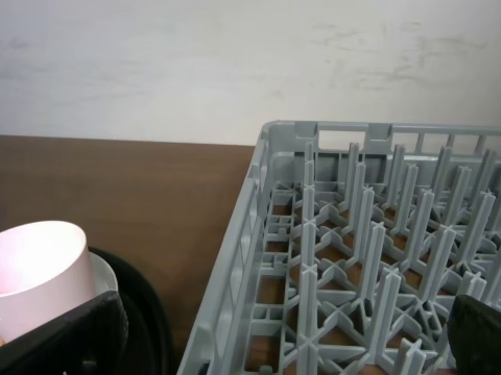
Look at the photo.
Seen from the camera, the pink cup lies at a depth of 10.2 inches.
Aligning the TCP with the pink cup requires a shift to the left.
